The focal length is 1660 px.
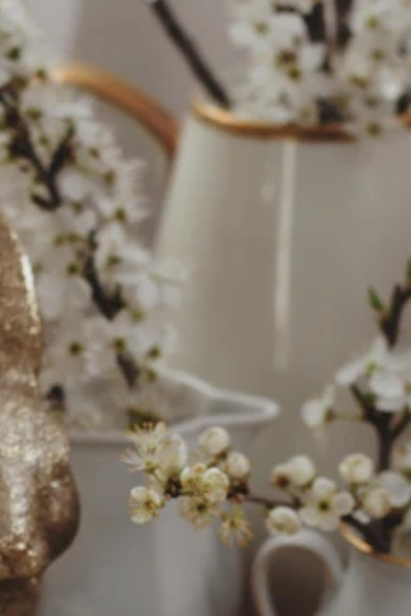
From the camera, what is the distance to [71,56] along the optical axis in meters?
1.21

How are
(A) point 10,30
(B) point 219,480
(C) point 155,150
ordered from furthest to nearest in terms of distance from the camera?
(C) point 155,150
(A) point 10,30
(B) point 219,480

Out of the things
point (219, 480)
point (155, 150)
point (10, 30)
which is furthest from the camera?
point (155, 150)

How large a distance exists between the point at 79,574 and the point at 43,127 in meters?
0.21

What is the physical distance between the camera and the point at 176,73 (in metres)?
1.23

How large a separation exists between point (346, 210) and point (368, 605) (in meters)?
0.21

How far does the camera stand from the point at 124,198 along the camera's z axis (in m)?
0.77

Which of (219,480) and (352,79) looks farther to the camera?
(352,79)

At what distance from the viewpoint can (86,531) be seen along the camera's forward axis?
0.76 m

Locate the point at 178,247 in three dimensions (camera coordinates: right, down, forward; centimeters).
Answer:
(-1, -3, 88)

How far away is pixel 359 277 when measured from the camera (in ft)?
2.74

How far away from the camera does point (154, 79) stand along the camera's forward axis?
123 centimetres

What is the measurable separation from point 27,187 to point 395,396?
0.64 ft

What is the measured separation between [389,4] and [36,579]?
0.33 m

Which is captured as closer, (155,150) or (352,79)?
(352,79)

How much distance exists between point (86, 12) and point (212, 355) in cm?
43

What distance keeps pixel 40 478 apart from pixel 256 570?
18cm

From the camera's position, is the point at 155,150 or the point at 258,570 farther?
the point at 155,150

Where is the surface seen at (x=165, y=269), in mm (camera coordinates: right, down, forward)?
(-18, -17, 761)

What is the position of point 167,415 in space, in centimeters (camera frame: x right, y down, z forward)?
(-2, 5, 81)

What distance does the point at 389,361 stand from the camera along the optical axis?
2.35 ft

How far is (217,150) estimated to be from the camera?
86 centimetres

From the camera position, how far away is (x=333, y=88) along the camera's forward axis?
84cm
